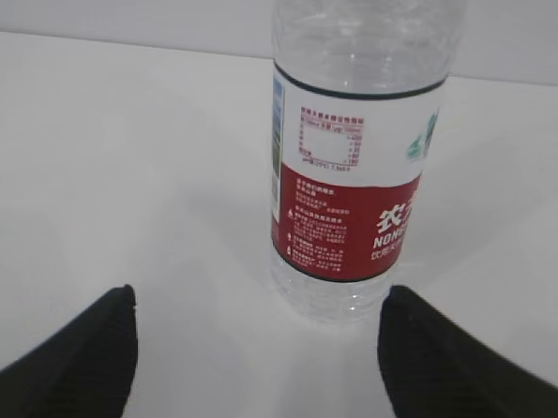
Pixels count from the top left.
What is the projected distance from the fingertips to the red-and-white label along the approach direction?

54 millimetres

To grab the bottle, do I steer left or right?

Right

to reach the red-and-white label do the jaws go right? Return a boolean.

True

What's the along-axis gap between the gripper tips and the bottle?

47 millimetres

